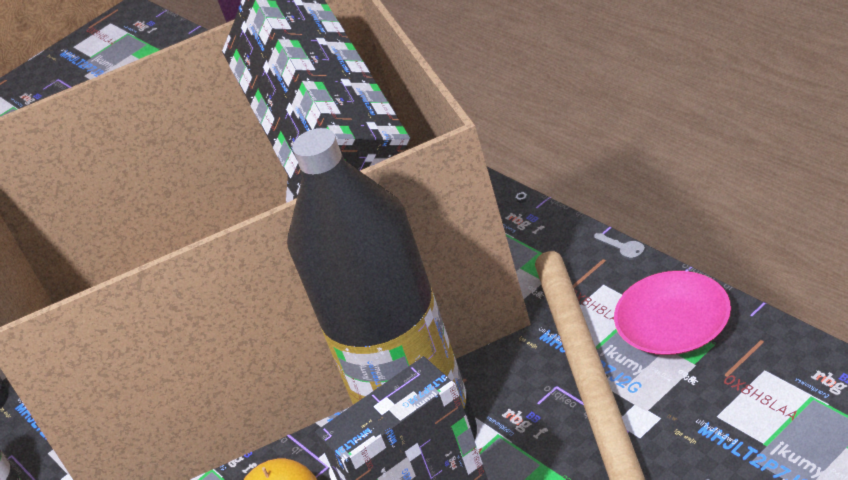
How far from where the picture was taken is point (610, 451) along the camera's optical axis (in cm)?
105.0

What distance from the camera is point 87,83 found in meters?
1.260

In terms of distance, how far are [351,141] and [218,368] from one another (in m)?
0.211

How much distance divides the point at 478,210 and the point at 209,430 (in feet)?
0.941

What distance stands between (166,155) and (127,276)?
1.037 ft

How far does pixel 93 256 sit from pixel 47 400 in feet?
1.030

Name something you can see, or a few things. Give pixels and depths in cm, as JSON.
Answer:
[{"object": "bowl", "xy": [672, 312], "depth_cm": 117.0}, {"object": "box", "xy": [309, 82], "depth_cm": 111.7}]

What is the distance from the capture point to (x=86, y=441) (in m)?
1.107

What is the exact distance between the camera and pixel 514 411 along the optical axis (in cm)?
113.6

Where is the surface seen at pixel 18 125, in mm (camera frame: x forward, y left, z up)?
(1258, 367, 104)

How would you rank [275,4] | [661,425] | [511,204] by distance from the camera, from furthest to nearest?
[511,204], [275,4], [661,425]

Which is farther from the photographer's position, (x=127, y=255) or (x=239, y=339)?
(x=127, y=255)

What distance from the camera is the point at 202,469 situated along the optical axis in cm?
116.7

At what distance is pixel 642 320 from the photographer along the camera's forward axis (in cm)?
117.1

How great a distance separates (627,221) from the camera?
2.450 meters

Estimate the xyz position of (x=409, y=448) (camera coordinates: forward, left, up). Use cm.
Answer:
(93.0, 1.0, -14.0)

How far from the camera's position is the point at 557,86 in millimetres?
2802

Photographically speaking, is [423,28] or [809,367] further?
[423,28]
